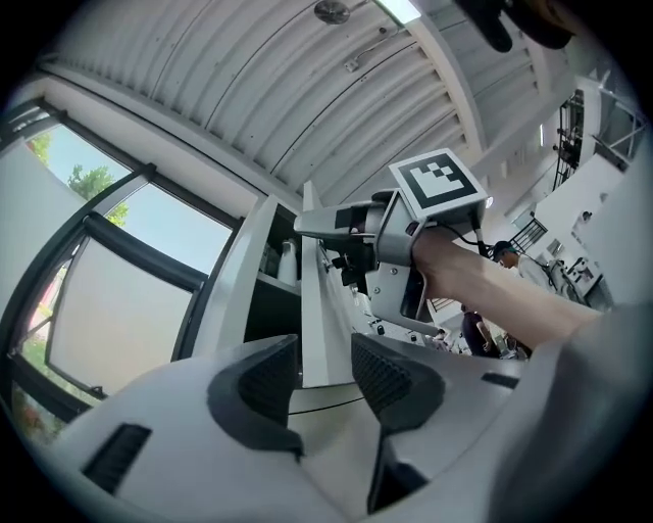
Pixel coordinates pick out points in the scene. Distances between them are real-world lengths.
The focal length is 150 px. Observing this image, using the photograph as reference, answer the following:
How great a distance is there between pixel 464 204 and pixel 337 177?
4.876ft

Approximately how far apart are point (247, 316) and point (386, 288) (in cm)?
17.2

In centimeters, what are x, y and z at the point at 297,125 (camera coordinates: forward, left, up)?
(100.1, 24.1, 108.3)

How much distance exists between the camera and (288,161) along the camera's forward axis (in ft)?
4.00

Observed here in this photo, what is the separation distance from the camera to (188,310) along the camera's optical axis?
62.5 centimetres

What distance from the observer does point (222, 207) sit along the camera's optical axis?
3.686ft

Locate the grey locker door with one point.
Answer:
(317, 296)

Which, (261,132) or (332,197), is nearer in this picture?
(261,132)

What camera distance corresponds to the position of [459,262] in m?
0.11

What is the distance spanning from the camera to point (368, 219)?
0.14m

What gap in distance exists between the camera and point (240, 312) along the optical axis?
0.18 metres

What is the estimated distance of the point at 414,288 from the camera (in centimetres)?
12.3

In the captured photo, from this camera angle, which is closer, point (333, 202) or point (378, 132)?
point (378, 132)

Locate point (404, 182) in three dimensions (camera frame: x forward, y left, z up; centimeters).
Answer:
(11.4, -6.4, 6.5)

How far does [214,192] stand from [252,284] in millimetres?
1262

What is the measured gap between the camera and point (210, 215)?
106.7 cm

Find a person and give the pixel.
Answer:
(500, 250)

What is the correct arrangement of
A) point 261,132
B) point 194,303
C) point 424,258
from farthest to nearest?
point 261,132
point 194,303
point 424,258

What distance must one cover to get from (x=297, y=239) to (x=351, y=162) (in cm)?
118.0
